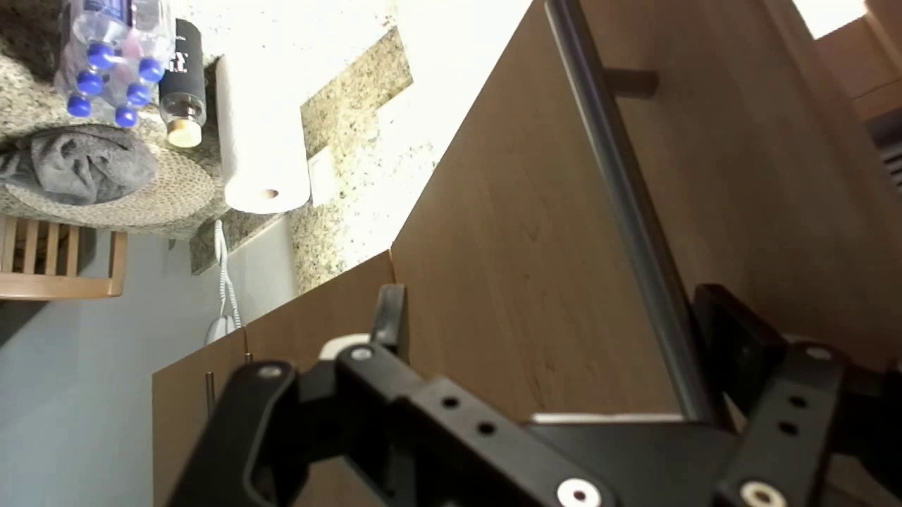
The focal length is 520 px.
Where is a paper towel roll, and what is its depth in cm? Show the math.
Position in the image: (261, 131)
Edges: (254, 49), (269, 213)
Size in pixels = √((269 − 254)² + (213 − 49)²) = 165 px
Physical size ≈ 32.4 cm
Distance from the camera = focal length × physical size ÷ size in pixels = 520 × 32.4 ÷ 165 = 102.1 cm
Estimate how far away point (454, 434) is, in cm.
8.4
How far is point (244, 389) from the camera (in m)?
0.101
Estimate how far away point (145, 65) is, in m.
0.786
